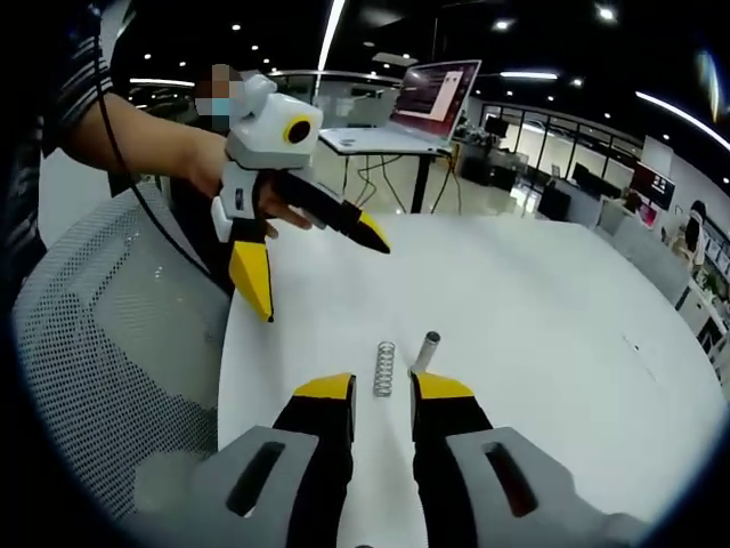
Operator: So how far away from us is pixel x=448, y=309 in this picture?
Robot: 0.281 meters
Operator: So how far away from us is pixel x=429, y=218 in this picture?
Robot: 0.514 meters
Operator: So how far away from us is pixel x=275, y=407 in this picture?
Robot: 0.162 meters
